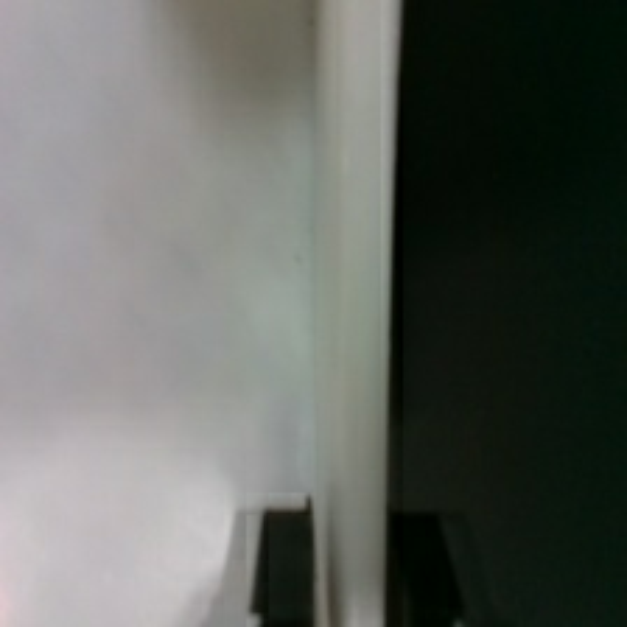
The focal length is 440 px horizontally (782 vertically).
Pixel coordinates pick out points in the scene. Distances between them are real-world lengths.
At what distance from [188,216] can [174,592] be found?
0.160ft

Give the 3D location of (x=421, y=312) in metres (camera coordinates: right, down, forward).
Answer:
(0.019, 0.000, 0.080)

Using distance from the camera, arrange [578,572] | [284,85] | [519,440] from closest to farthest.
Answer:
[284,85], [519,440], [578,572]

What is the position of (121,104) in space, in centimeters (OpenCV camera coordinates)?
(-3.3, -1.9, 7.5)

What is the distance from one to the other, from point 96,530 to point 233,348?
3.9cm

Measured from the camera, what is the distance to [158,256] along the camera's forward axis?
7.7 cm

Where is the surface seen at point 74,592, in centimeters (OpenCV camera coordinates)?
(-5.0, 3.3, 9.0)

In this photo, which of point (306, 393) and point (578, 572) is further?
point (578, 572)

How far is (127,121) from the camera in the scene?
0.075 meters

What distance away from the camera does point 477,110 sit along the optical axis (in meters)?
0.077

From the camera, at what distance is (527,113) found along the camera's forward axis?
91mm

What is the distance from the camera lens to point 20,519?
0.086 meters

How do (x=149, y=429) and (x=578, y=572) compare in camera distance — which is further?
(x=578, y=572)

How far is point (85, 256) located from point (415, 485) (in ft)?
0.214

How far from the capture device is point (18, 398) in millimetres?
81

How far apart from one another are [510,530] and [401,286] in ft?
0.135

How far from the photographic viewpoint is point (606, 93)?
0.308 ft

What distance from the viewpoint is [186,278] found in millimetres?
76

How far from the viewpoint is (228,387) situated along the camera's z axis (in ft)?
0.257

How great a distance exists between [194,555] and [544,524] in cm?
7.7

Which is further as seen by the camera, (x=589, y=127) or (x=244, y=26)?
(x=589, y=127)

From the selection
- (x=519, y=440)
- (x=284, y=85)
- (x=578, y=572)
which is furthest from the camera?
(x=578, y=572)

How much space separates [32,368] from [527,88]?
3.93 inches
